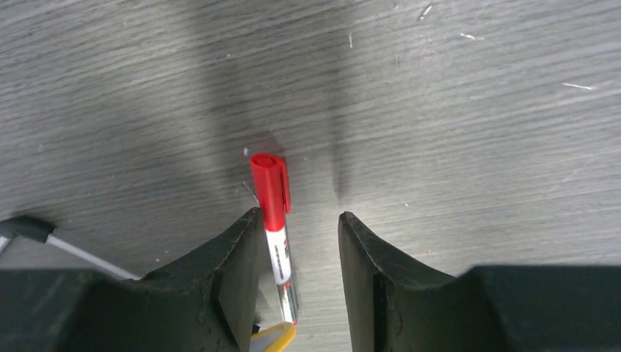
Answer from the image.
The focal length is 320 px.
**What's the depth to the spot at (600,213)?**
15.5 centimetres

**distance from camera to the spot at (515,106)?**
12.1 centimetres

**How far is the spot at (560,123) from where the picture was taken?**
12.5 centimetres

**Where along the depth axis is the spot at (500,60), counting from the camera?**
11.1 centimetres

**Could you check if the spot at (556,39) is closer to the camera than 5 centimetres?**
No

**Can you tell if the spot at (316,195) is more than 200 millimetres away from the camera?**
No

